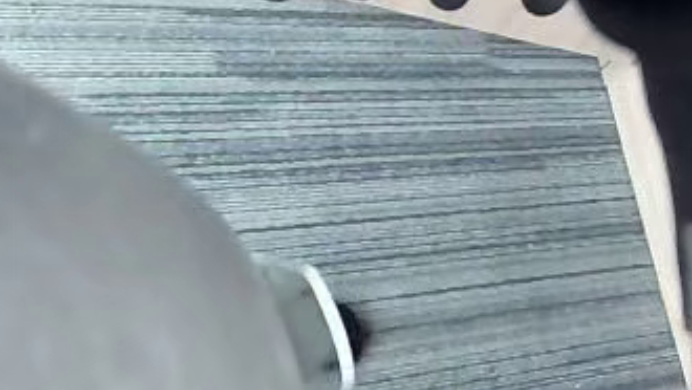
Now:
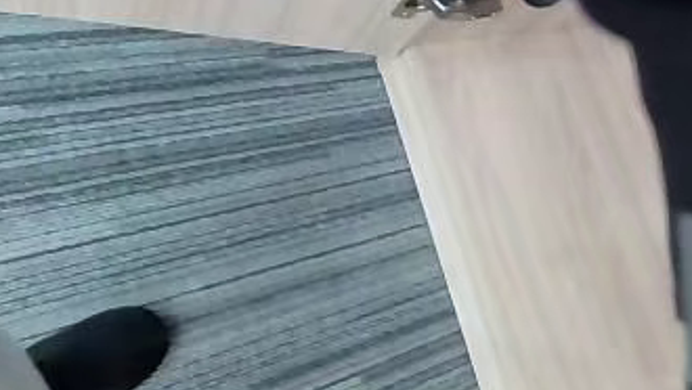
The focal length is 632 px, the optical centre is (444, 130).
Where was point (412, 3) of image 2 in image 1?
out of view
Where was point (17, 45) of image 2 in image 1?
[250, 17]
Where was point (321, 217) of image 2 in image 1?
[532, 236]
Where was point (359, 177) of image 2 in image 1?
[576, 198]
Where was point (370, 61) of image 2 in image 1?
[595, 72]
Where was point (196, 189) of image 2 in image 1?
[404, 186]
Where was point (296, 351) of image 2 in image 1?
out of view
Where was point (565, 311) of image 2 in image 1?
out of view
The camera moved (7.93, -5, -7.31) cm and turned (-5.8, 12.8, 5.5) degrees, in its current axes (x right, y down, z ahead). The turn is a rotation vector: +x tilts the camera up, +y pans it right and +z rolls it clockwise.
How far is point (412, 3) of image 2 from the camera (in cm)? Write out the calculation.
Same point in image 1: out of view, so can't triangulate
Depth by eye ≈ 54.1 cm
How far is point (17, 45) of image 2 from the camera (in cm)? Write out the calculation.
Same point in image 1: (250, 17)
Lens distortion: small
Corrected for the turn = (250, 17) rotated by (5.8, -12.8, -5.5) degrees = (59, -37)
Parallax in y = -37 − 45 = -82 px
Pixels from centre = -37 − 130 = -167 px
Depth = (focal length × move down − pixels from centre × move ahead) ÷ parallax = (632 × (-5) − (-167) × (-7.31)) ÷ (-82) = (-3160 − 1220.77) ÷ (-82) = -4380.77 ÷ (-82) = 53.4 cm
